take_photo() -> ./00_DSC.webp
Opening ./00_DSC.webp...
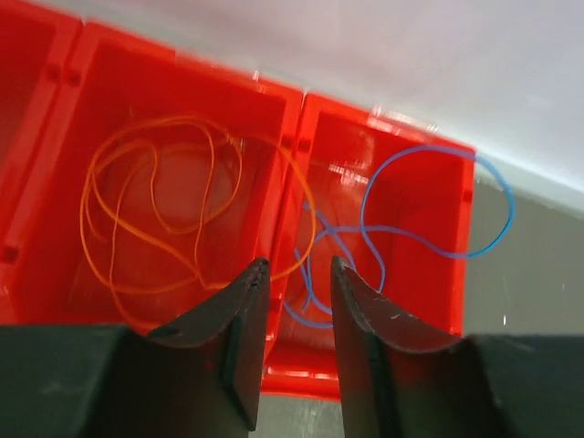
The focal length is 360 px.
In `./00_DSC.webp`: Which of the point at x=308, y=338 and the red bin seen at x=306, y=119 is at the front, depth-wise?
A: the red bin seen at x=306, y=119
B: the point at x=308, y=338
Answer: A: the red bin seen at x=306, y=119
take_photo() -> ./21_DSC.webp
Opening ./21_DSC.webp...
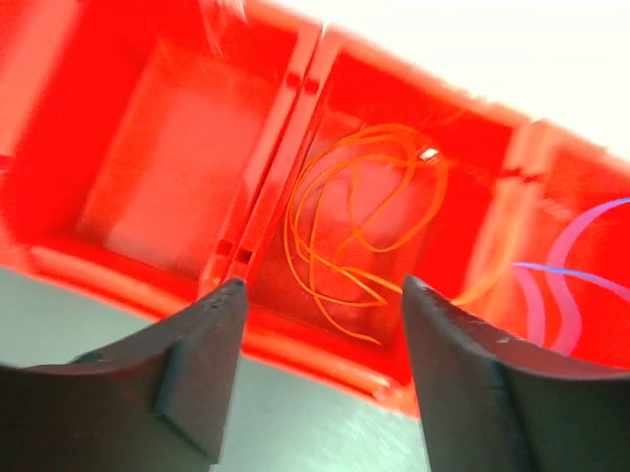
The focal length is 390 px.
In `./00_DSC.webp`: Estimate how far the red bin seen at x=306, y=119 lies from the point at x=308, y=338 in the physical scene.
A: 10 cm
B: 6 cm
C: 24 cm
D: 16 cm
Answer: D: 16 cm
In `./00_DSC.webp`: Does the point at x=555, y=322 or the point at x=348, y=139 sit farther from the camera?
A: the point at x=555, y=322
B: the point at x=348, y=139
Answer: A: the point at x=555, y=322
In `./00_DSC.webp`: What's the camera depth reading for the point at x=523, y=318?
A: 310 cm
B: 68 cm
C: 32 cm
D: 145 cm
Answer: C: 32 cm
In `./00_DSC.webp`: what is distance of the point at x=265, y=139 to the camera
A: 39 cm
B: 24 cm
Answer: B: 24 cm
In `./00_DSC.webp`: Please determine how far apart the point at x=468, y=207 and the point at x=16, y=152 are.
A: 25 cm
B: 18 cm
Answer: A: 25 cm
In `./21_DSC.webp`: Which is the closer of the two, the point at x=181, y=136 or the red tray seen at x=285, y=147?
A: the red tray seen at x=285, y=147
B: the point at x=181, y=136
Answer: A: the red tray seen at x=285, y=147
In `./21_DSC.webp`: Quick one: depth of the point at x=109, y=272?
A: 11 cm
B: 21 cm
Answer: B: 21 cm
